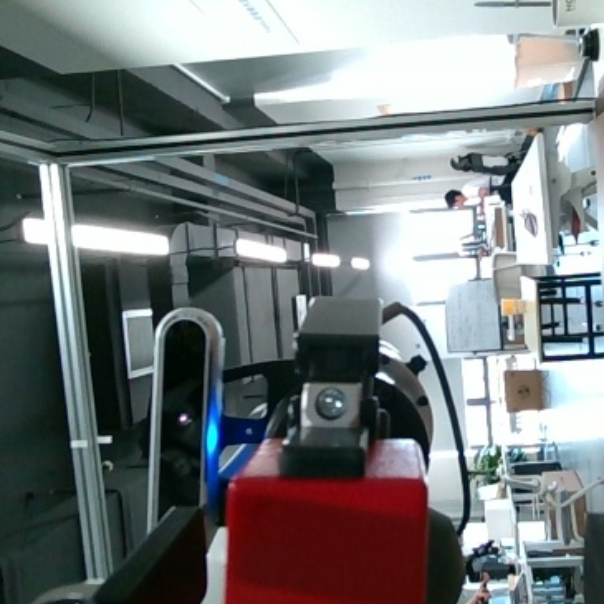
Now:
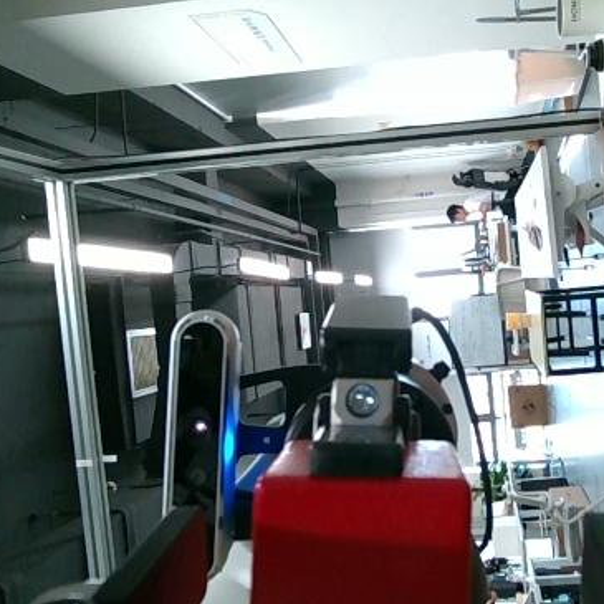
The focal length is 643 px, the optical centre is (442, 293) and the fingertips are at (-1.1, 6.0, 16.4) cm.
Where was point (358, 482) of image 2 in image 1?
[324, 482]
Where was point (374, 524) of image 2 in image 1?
[332, 518]
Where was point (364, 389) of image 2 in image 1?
[333, 393]
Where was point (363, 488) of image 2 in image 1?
[328, 488]
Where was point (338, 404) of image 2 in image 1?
[308, 407]
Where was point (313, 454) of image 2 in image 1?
[282, 456]
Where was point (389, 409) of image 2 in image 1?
[356, 412]
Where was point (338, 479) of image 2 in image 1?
[305, 479]
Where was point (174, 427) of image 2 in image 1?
[159, 422]
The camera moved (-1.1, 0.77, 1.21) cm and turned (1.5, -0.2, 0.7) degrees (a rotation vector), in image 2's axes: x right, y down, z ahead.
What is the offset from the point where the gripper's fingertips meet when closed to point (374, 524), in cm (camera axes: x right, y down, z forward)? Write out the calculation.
In image 1: (332, 518)
Lens distortion: small
Corrected for the turn = (332, 518) rotated by (-1.5, 0.2, -0.7) degrees = (336, 538)
Disparity in x = 336 − 374 = -38 px
Pixels from centre = 336 − 442 = -106 px
Depth = (focal length × move right − pixels from centre × move ahead) / disparity = (643 × (-1.1) − (-106) × 1.21) / (-38) = (-707.3 − (-128.26)) / (-38) = -579.04 / (-38) = 15.2 cm
Right of the camera = (x − centre x) × depth / focal length = (374 − 442) × 15.2 / 643 = -1.6 cm
Down from the camera = (y − centre y) × depth / focal length = (524 − 293) × 15.2 / 643 = 5.5 cm
Offset = (right, down, depth) − fingertips = (-1.6, 5.5, 15.2) − (-1.1, 6.0, 16.4) = (-0.5, -0.5, -1.2) cm
Between the fingers? yes
